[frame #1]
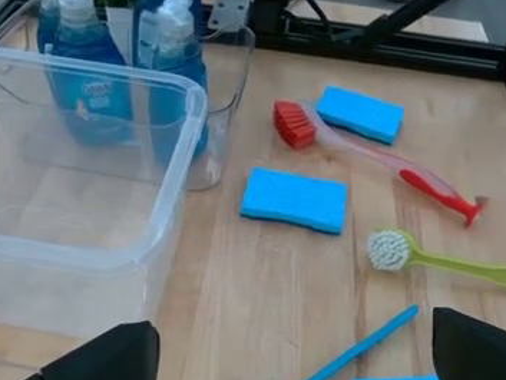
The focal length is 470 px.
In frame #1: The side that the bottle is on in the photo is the left.
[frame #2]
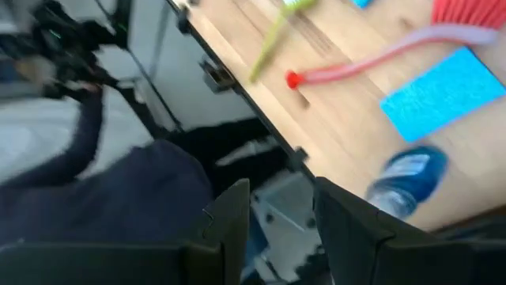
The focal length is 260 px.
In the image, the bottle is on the right.
